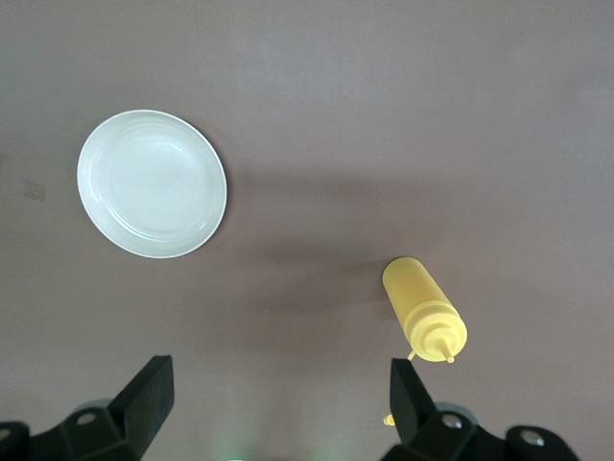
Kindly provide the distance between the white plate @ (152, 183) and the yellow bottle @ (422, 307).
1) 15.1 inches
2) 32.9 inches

1)

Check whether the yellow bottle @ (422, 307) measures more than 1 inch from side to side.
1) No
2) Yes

2)

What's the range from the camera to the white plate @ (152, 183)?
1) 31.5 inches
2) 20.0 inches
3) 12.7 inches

2)

